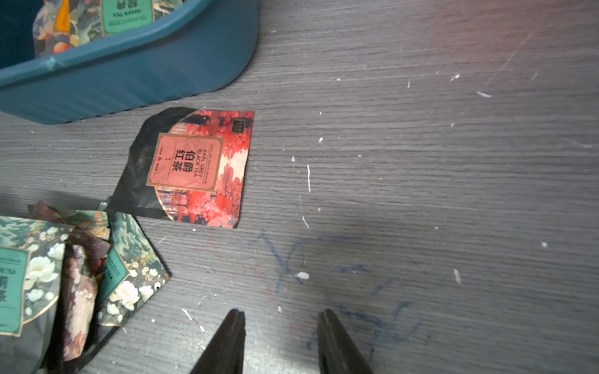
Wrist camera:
Give the depth of point <465, 78> relative to the camera. Give it in centimeters. Digits only. Answer: 14.0
What is the true 3D distance from point <453, 112> to the box wall at <150, 70>? Give it in centimeters. Digits only. Answer: 18.2
Need depth of point <107, 12> from the camera. Give it in centimeters. Digits only. Answer: 15.1
How far is it from point <107, 12> over to point <256, 99>? Give it in centimeters. Digits only. Answer: 11.6
depth check: point <268, 53> vs the box wall at <150, 70>, which is farther Answer: point <268, 53>
For point <256, 99> and point <453, 112>, whose distance to the camera is larger? Answer: point <256, 99>
Give me the range from the camera to point <160, 80>. Give it in centimeters. Digits only. Answer: 14.4
